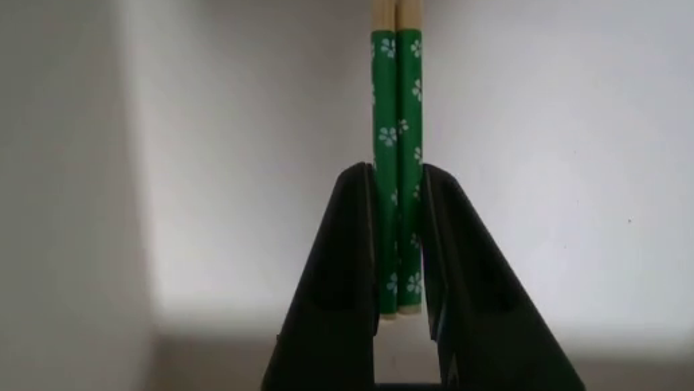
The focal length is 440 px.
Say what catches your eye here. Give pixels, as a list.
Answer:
- chopsticks (395, 69)

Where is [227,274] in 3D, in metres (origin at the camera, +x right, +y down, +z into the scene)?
(-0.060, 0.040, 0.222)

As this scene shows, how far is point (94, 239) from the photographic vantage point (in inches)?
6.62

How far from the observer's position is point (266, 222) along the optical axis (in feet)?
0.674

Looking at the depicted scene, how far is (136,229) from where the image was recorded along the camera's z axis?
196mm

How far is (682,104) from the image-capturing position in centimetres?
17.7

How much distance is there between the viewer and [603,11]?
0.161m

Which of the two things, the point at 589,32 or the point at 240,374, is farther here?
the point at 240,374

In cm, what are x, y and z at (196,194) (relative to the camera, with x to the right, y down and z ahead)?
(-6.7, -0.1, 19.8)

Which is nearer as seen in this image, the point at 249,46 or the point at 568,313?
the point at 249,46

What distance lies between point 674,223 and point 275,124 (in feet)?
0.636

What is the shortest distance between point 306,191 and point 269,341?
100 millimetres

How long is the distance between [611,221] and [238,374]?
21.7 centimetres

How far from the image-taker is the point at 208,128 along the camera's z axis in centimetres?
18.2

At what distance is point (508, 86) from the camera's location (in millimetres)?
175

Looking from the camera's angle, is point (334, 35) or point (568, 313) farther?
point (568, 313)

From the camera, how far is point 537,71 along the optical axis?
172mm

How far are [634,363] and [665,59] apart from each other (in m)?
0.184
